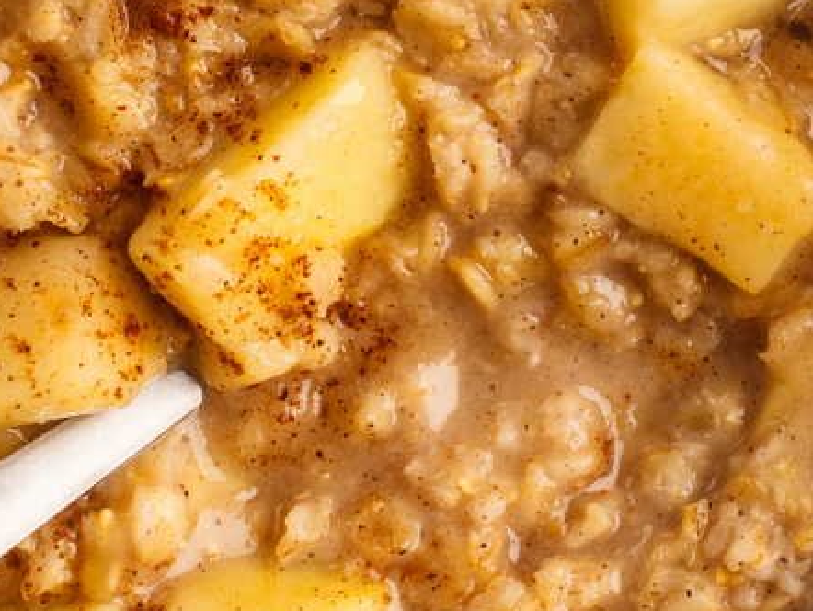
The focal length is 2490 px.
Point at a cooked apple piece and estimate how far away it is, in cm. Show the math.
Pixel: (280, 218)
Opposite edges: (205, 376), (383, 63)
Size in pixels = √((383 - 205)² + (376 - 63)²) = 360 px
Real size ≈ 4.1 cm
Distance = focal length × real size / size in pixels = 2490 × 4.1 / 360 = 28.4 cm
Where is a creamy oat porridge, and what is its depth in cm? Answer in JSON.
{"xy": [374, 243], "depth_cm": 29.0}
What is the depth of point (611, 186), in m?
0.288
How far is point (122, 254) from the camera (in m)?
0.284
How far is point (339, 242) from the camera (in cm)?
28.7
